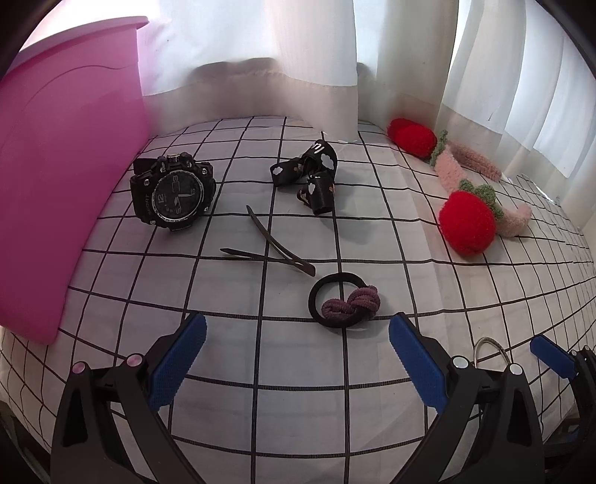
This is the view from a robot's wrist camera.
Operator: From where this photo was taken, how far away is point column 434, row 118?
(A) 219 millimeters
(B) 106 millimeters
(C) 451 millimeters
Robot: (A)
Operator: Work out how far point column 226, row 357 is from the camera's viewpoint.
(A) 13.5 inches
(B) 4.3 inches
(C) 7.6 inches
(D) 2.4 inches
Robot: (B)
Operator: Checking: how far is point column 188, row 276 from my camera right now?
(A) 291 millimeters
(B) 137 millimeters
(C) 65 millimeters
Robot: (B)
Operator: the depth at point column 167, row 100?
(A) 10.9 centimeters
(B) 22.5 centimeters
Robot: (B)
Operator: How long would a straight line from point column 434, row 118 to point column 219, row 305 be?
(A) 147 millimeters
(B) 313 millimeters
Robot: (B)
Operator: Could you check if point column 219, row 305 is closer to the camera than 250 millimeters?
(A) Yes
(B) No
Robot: (A)
